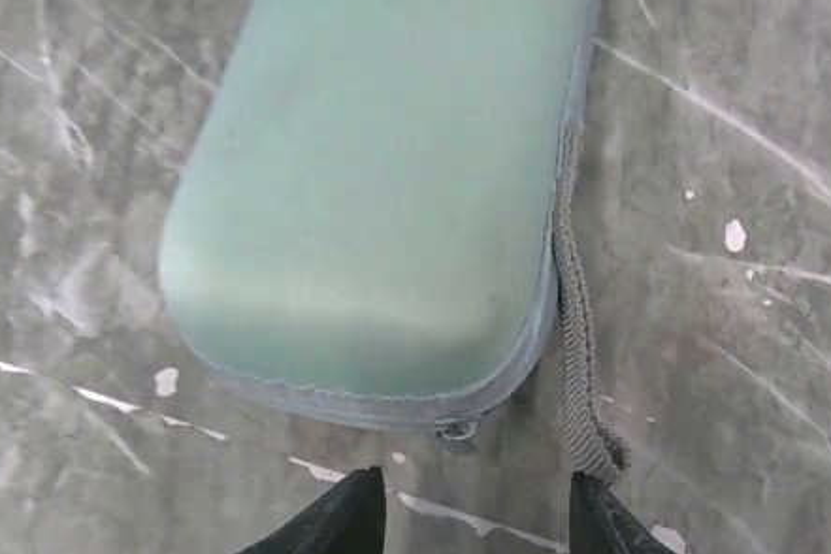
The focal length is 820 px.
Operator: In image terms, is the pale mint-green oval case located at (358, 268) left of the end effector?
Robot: Yes
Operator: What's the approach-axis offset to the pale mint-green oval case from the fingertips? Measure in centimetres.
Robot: 2.0 cm
